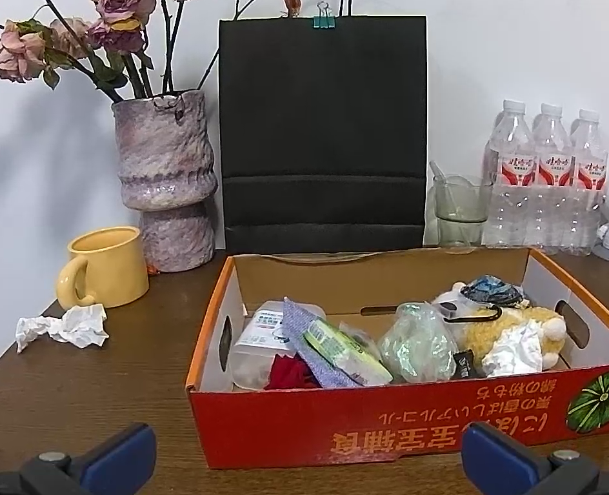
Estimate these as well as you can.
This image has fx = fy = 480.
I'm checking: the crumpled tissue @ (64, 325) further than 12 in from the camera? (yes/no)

Yes.

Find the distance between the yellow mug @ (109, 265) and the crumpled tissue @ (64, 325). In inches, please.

3.7 in.

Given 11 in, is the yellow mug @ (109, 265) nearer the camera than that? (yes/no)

No.

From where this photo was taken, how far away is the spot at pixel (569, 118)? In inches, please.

25.8 in.

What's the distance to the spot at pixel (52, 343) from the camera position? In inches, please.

19.0 in.

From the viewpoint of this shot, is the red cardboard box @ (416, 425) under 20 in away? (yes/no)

Yes.

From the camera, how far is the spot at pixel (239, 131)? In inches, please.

23.0 in.

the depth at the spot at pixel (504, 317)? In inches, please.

14.8 in.

